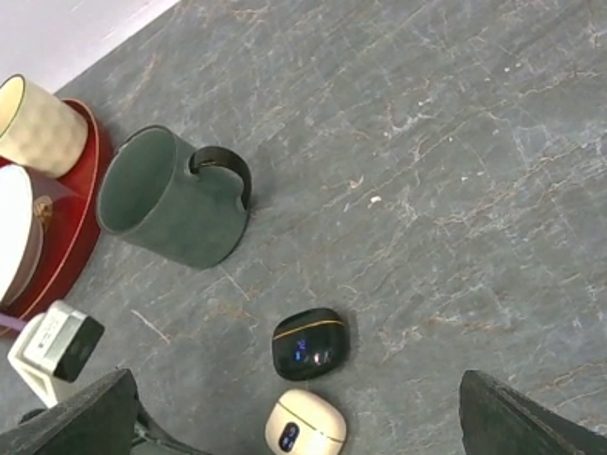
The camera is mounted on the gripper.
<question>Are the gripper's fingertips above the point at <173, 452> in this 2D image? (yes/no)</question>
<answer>yes</answer>
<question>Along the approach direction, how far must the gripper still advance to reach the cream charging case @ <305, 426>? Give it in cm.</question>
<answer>around 9.9 centimeters</answer>
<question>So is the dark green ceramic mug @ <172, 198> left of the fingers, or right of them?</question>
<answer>left</answer>
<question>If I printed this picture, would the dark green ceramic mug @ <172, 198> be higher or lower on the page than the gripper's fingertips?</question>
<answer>higher</answer>
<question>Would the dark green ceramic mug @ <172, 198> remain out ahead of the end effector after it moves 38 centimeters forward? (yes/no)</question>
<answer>no</answer>
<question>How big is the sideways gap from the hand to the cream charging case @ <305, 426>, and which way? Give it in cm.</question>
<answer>right: 0.3 centimeters</answer>
